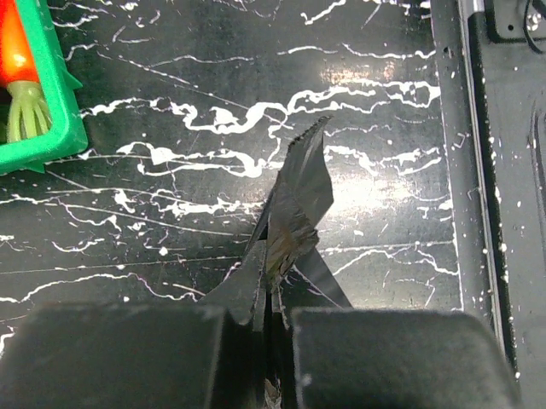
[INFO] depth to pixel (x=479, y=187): 12.2 inches.
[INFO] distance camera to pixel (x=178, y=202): 11.0 inches.
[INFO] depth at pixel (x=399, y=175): 11.7 inches.
